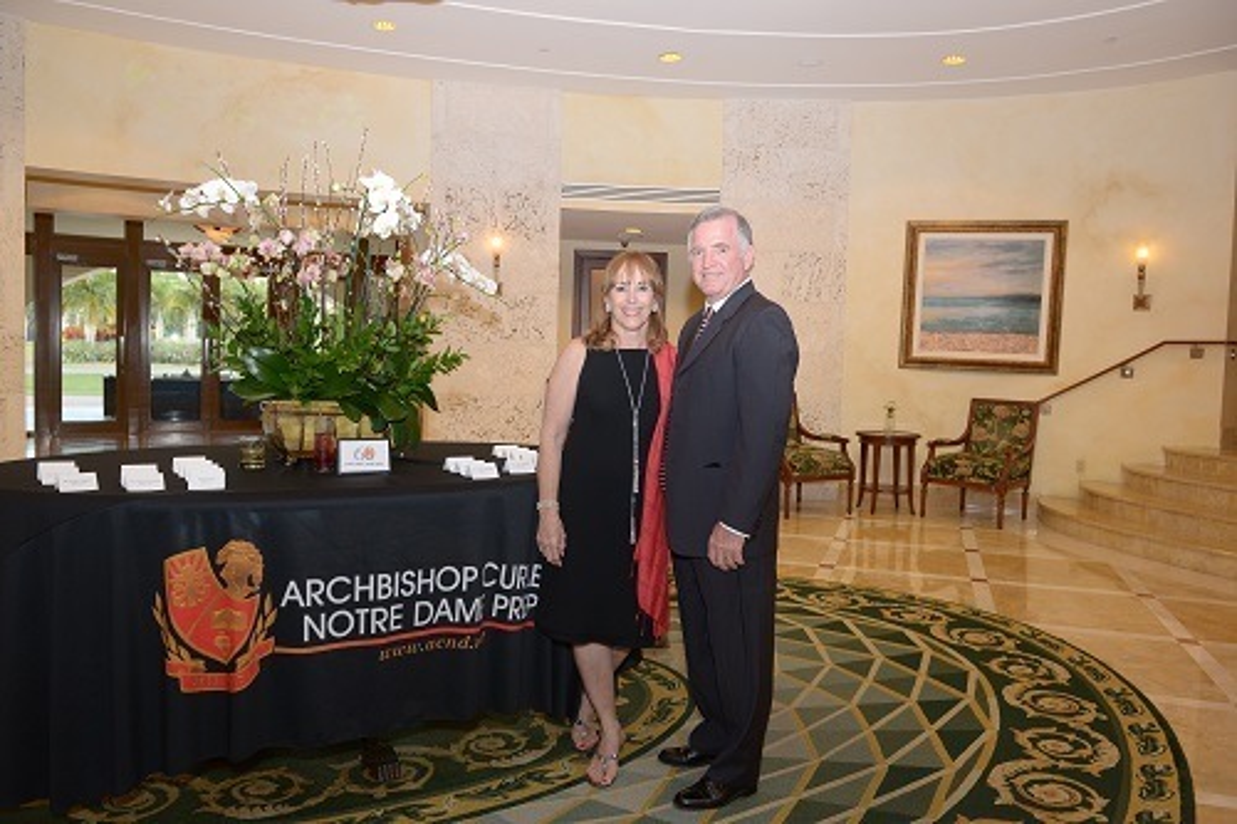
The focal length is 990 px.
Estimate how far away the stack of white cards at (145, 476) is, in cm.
279.7
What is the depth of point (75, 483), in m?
2.718
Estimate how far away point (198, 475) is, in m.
2.880
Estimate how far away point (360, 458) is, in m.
3.227
